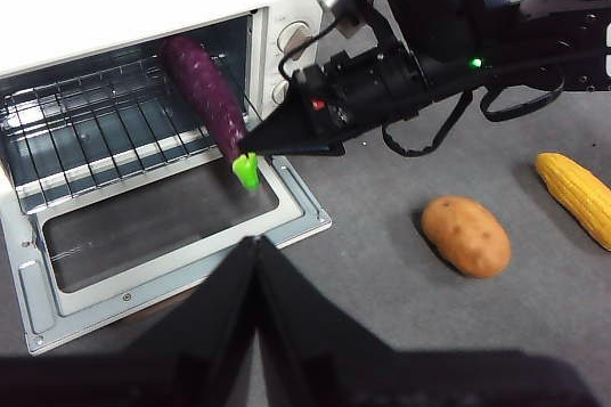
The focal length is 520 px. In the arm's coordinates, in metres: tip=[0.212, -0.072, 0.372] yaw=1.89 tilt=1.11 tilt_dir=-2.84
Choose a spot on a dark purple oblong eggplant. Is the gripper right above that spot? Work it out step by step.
Dark purple oblong eggplant: pixel (205, 91)
Going straight down, the gripper lands: below the image
Gap right in the image ~ -0.044 m
Gap up in the image ~ 0.326 m
Image right, in the arm's axes = (cos(yaw), sin(yaw)) = (cos(1.89), sin(1.89)) = (-0.314, 0.949)
Image up, in the arm's axes = (-sin(yaw), cos(yaw)) = (-0.949, -0.314)
Move = gap right * image right + gap up * image up = -0.044 * (-0.314, 0.949) + 0.326 * (-0.949, -0.314) = (-0.296, -0.144) m
Goal = tip + move = (0.212, -0.072) + (-0.296, -0.144) = (-0.084, -0.216) m
Length of the move = sqrt((-0.296)**2 + (-0.144)**2) = 0.329 m
Lined up (within 0.02 m)? 0.329 >= 0.02, so no
